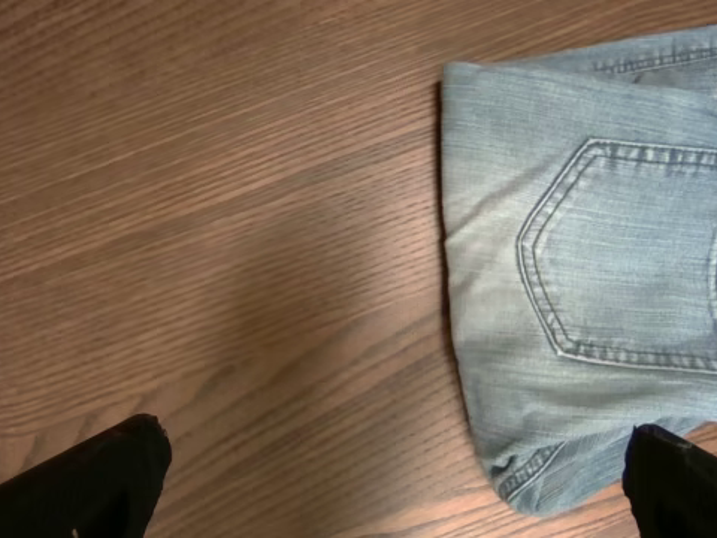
depth to point (x=411, y=129):
288 mm
point (x=238, y=513) → point (x=602, y=93) length:
331 mm
point (x=238, y=513) distance from lens:
294 mm
point (x=411, y=129) to point (x=592, y=398) straight line:
196 mm
viewer distance to point (x=602, y=93):
276 mm
